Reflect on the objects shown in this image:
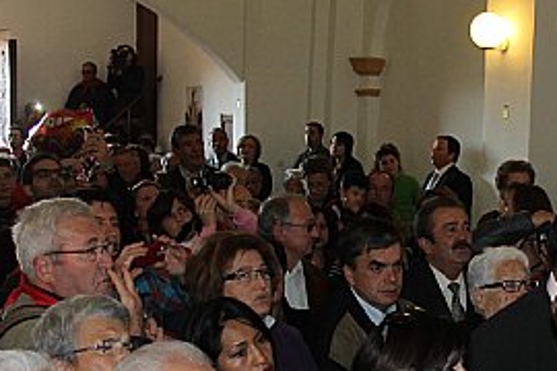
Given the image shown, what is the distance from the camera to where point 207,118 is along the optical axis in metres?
16.2

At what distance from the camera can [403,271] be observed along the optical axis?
5067 mm

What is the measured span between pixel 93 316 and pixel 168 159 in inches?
317

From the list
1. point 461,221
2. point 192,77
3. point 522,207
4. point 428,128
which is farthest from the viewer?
point 192,77

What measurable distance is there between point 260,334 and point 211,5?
9.39m

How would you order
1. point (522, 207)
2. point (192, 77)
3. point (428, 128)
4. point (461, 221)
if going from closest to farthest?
point (461, 221), point (522, 207), point (428, 128), point (192, 77)

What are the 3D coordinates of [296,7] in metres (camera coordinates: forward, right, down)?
(12.64, 0.19, -1.80)

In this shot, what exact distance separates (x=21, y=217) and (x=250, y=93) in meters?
8.44

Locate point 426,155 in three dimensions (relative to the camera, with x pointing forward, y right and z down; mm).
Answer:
(12231, 1470, -302)

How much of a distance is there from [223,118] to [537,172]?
5717mm

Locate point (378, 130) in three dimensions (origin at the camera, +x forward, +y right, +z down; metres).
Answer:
(12.88, 1.05, -0.57)

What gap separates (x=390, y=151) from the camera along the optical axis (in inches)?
416

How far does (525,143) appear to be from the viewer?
9.34m

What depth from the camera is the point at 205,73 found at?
16287 millimetres

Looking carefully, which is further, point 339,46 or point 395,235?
point 339,46

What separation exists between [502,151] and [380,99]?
332cm

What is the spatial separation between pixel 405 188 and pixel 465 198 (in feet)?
4.47

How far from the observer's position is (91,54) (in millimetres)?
18338

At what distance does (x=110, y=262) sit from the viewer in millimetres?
4085

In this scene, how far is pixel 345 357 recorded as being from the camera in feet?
14.3

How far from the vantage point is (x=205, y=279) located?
4.05 metres

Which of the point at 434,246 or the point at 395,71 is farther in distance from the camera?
the point at 395,71

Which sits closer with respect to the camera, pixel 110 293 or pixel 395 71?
pixel 110 293
